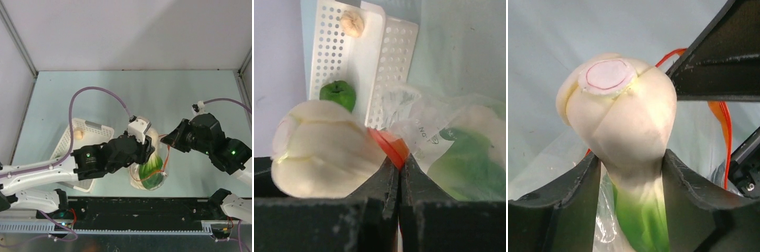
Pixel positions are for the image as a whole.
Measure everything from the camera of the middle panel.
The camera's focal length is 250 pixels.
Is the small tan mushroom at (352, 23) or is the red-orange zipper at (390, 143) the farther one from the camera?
small tan mushroom
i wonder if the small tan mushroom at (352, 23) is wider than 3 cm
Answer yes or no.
Yes
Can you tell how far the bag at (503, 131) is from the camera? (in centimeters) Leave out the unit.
31.7
